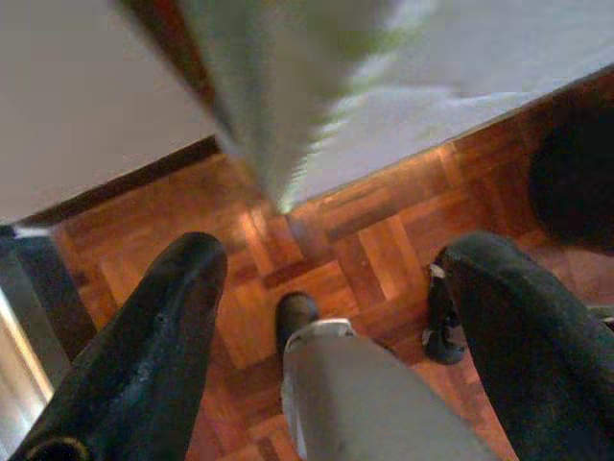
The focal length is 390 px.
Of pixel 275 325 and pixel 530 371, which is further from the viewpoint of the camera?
pixel 275 325

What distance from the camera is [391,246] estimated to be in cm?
63.5

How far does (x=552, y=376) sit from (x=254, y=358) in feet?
1.996

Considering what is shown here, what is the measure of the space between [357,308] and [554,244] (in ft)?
1.148

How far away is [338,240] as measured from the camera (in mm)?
631

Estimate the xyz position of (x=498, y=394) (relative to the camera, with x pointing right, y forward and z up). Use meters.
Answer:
(0.039, 0.079, -0.034)

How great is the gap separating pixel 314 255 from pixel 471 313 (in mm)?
542

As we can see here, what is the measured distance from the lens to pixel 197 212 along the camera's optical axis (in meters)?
0.611

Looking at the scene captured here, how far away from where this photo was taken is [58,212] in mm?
589

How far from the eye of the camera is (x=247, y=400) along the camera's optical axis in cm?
63.4

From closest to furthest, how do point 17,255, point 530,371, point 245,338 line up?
point 530,371 < point 17,255 < point 245,338

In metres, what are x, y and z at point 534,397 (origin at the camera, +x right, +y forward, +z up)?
(0.039, 0.067, -0.029)

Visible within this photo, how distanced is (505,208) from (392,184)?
7.65 inches

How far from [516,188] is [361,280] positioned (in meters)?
0.300

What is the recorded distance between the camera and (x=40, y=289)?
1.760 feet

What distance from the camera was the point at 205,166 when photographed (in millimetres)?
603

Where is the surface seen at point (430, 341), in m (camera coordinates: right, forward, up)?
(0.201, 0.638, -0.183)

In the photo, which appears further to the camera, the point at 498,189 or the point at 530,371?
the point at 498,189

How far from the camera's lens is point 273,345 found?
24.81 inches

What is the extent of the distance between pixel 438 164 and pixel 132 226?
0.495 meters

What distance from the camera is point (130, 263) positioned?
2.018ft

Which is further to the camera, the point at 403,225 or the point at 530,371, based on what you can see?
the point at 403,225

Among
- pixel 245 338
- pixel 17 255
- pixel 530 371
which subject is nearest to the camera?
pixel 530 371
